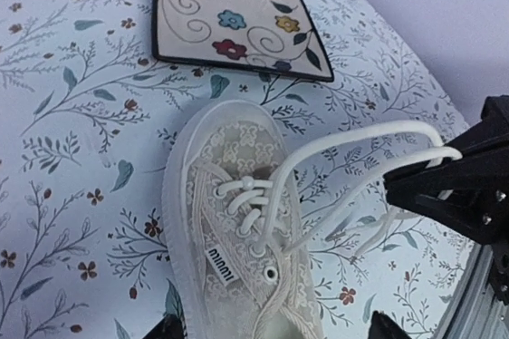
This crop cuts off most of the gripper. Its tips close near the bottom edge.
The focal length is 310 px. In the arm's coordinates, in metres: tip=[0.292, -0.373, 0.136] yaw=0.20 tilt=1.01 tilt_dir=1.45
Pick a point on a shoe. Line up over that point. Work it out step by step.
Shoe: at (236, 239)
Going straight down, the gripper lands at: (217, 326)
Offset right in the image ≈ 0.009 m
Offset up in the image ≈ 0.050 m
Image right, in the arm's axes = (cos(yaw), sin(yaw)) = (cos(0.20), sin(0.20)) = (0.980, 0.199)
Image up, in the arm's axes = (-sin(yaw), cos(yaw)) = (-0.199, 0.980)
Move = offset right × image right + offset up × image up = 0.009 × (0.980, 0.199) + 0.050 × (-0.199, 0.980) = (-0.001, 0.051) m
New position = tip + move = (0.292, -0.373) + (-0.001, 0.051) = (0.291, -0.322) m
Length of the move = √((-0.001)² + 0.051²) = 0.051 m
Lined up to begin with (within 0.02 m)? 0.051 ≥ 0.02, so no
